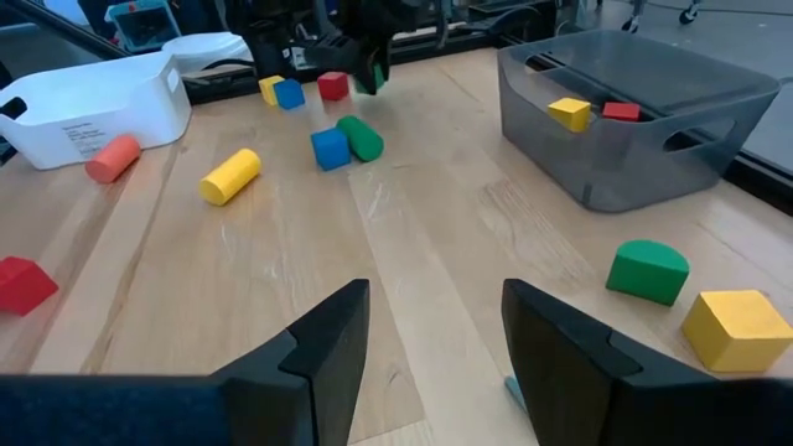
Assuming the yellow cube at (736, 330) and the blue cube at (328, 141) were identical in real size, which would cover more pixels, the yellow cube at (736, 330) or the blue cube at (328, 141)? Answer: the yellow cube
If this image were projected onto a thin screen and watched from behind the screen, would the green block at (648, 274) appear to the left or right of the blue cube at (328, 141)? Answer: left
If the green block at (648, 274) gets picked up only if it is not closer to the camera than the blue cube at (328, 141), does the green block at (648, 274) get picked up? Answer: no
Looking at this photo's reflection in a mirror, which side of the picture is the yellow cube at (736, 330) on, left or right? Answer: left
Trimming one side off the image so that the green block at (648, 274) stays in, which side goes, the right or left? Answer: left
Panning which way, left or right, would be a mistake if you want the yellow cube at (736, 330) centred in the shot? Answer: left
